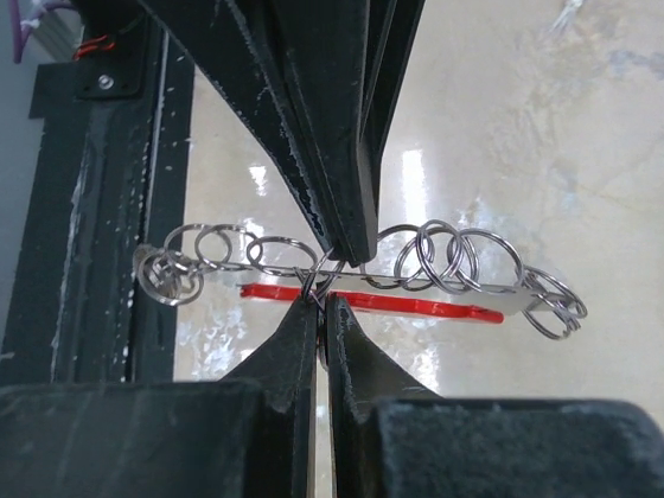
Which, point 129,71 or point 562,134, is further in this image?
point 129,71

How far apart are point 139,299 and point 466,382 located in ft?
0.944

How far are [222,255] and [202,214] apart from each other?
46 millimetres

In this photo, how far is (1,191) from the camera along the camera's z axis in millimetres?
442

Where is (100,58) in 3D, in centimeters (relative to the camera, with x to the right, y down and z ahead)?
(-24.0, -19.7, 47.6)

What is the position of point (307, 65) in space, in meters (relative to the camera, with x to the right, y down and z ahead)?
(-0.004, -0.034, 0.085)

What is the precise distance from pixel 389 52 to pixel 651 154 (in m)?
0.399

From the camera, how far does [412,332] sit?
386mm

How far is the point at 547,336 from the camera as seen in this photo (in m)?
0.373

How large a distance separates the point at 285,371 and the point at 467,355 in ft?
1.056

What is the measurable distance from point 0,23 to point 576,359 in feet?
2.192

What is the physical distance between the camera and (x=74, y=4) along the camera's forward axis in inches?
17.49

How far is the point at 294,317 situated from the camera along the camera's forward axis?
0.121 metres

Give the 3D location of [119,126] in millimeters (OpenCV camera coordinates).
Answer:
(-212, -122, 459)

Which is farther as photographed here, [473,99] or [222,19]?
[473,99]

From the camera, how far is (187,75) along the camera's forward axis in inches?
18.78

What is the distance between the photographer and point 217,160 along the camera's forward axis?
0.445m

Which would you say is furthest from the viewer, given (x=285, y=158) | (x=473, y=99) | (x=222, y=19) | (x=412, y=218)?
(x=473, y=99)

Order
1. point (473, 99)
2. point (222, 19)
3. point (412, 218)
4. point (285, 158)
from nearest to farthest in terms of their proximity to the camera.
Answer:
point (222, 19), point (285, 158), point (412, 218), point (473, 99)

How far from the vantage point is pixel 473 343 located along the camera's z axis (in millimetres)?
380

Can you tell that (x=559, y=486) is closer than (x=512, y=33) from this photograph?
Yes

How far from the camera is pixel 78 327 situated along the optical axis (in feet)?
1.311

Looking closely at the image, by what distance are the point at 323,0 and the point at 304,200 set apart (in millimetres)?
48
